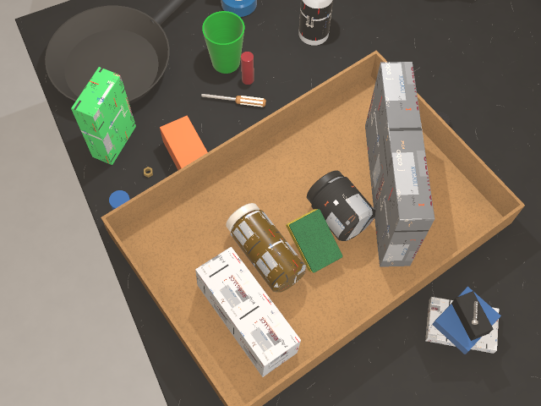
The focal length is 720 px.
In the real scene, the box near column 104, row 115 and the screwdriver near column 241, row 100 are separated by 0.28m, point to point.
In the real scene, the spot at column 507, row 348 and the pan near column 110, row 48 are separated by 0.94m, point to point.
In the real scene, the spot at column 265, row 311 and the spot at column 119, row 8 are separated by 0.70m, point to point.
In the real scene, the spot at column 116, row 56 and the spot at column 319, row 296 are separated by 0.64m, point to point.
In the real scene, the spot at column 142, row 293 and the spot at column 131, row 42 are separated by 0.53m, point to point.
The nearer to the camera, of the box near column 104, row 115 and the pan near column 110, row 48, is the box.
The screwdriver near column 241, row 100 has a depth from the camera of 1.38m.
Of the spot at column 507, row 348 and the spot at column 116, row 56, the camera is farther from the spot at column 116, row 56.
